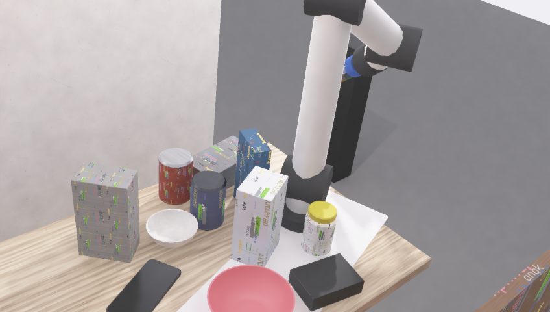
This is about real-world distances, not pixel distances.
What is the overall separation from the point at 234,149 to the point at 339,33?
45.9 cm

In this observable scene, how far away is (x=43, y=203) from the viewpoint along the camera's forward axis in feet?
4.81

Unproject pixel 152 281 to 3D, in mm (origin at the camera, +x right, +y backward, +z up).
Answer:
(-229, -1073, -234)

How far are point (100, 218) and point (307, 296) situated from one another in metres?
0.41

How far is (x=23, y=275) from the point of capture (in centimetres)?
106.2

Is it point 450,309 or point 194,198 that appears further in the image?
point 450,309

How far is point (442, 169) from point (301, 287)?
194.9 cm

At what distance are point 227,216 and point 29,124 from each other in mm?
514

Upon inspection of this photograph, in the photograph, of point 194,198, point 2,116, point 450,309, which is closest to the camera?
point 194,198

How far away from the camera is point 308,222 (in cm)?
115.1

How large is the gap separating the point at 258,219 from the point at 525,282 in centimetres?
47.2

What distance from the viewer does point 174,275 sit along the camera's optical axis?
3.580ft

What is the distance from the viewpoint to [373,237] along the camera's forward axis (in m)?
1.26

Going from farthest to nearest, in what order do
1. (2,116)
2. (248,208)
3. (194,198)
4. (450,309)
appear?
1. (450,309)
2. (2,116)
3. (194,198)
4. (248,208)

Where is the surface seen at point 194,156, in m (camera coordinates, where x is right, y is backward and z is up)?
(-0.188, -1.335, -0.001)

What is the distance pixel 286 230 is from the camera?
4.090 feet

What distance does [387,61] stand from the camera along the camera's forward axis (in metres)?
1.18

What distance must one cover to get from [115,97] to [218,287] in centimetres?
64.0

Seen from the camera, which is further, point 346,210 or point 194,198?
point 346,210

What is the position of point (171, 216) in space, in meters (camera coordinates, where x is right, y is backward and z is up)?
(-0.218, -1.209, -0.127)

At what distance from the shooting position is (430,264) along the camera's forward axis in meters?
2.27

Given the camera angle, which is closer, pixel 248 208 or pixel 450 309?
pixel 248 208

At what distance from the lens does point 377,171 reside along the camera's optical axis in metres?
2.77
